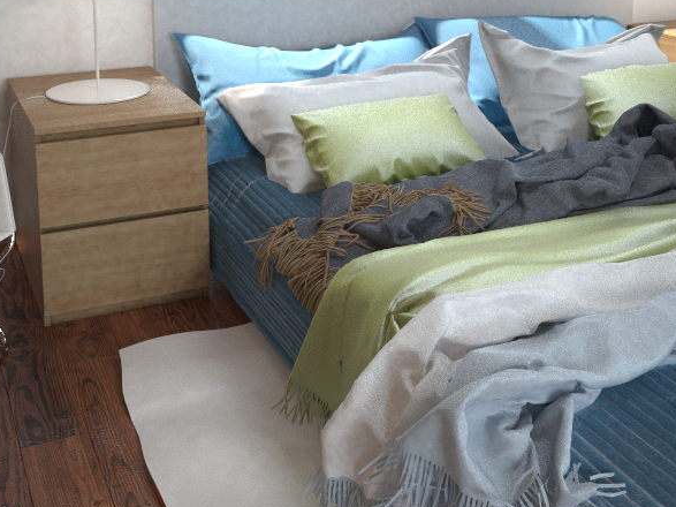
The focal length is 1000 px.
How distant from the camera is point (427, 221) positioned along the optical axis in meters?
2.29

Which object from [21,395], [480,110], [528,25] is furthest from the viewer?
[528,25]

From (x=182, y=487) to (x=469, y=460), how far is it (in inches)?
27.2

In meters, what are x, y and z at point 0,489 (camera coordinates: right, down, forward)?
(-0.63, 0.43, 2.03)

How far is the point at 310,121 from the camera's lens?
2674mm

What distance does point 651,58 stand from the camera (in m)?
3.18

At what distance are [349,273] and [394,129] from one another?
69cm

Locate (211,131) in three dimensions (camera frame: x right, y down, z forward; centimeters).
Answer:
(-37, -34, 290)

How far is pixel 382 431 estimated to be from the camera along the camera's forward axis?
1.73 m

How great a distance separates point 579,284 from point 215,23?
165cm

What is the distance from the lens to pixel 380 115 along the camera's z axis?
8.71ft

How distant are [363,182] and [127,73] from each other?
93cm

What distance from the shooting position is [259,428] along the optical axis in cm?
218

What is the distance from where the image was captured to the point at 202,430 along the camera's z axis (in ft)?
7.10

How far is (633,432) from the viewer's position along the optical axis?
1627 mm

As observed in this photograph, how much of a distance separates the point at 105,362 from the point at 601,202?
1208mm

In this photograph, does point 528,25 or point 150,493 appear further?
point 528,25

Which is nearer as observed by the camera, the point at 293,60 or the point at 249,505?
the point at 249,505

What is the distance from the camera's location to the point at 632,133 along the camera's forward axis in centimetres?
258

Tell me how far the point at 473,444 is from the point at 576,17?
237 centimetres

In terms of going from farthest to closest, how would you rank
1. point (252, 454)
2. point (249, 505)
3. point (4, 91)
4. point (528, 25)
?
point (528, 25) > point (4, 91) > point (252, 454) > point (249, 505)

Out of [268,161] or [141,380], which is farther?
[268,161]

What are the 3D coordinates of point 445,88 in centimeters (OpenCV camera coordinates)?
(31, -47, 290)
